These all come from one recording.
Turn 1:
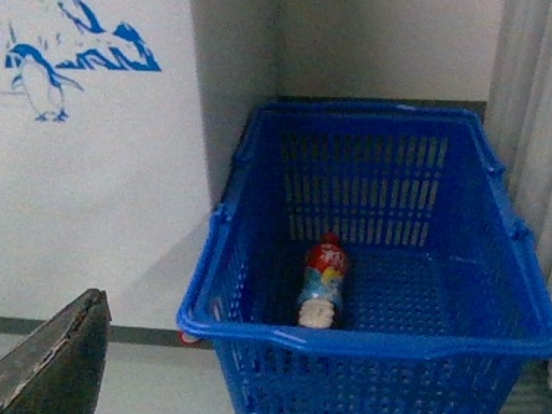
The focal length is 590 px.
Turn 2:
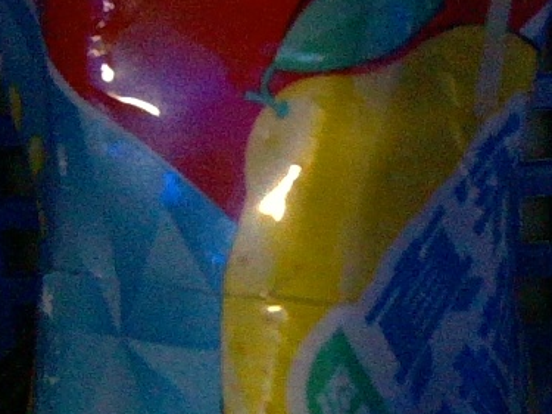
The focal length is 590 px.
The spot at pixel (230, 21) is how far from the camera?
approx. 46 mm
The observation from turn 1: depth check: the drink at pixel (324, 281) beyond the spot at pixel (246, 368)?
yep
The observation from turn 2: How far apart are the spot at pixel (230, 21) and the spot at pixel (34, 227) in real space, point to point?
approx. 73 mm
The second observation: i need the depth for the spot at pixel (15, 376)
approx. 79 mm
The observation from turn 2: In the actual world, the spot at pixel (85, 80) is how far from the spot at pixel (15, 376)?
approx. 48 mm
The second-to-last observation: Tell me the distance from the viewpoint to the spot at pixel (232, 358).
approx. 587 mm
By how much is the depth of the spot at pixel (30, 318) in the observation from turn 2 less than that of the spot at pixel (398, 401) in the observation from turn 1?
498 mm
